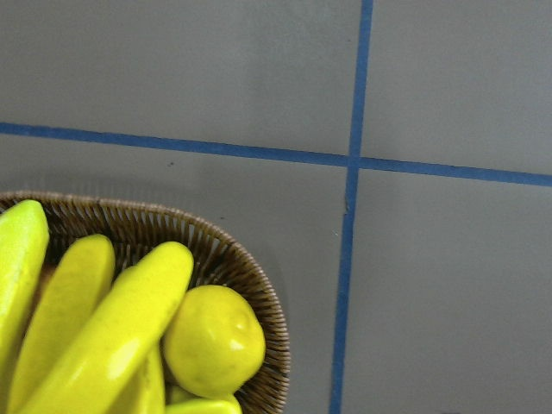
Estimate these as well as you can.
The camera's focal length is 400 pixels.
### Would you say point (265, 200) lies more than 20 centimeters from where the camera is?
Yes

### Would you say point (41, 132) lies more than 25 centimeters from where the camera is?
Yes

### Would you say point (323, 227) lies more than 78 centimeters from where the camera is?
No

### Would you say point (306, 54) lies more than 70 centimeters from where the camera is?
No

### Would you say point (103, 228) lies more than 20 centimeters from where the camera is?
Yes

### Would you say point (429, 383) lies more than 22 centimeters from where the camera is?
Yes

